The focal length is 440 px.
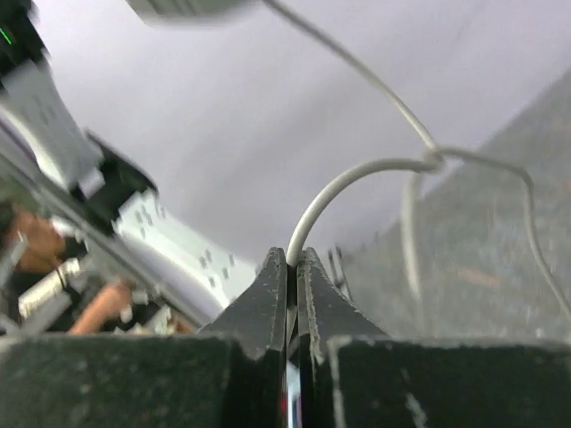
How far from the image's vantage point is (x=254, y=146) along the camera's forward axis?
2.532 ft

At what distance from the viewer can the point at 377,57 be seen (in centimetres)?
72.1

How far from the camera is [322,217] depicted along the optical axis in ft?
2.673

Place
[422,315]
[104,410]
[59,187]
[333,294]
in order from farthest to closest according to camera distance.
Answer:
[59,187]
[422,315]
[333,294]
[104,410]

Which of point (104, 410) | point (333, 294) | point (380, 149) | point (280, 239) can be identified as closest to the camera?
point (104, 410)

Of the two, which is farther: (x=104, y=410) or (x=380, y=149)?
(x=380, y=149)

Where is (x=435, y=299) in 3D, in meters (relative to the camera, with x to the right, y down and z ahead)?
(0.174, 0.099, 0.497)

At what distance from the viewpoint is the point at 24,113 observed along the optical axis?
42.0cm

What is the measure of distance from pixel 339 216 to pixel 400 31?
335 millimetres

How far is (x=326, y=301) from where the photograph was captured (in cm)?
9.6

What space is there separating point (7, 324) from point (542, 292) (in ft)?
2.569

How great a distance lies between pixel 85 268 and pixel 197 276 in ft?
1.286

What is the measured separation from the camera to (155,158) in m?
0.780

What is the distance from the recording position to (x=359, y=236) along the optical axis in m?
0.824

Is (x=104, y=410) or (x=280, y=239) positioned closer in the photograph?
(x=104, y=410)

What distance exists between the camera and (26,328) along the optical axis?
0.746 meters

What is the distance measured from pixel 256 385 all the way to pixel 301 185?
75.3 centimetres

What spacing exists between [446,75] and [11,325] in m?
0.845

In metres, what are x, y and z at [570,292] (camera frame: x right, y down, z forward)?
(0.246, 0.068, 0.366)

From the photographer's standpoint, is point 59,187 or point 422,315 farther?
point 59,187

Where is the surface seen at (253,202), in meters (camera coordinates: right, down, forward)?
(-0.058, -0.021, 0.807)

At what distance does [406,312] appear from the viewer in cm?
52.2

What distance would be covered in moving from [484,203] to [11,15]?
546 mm
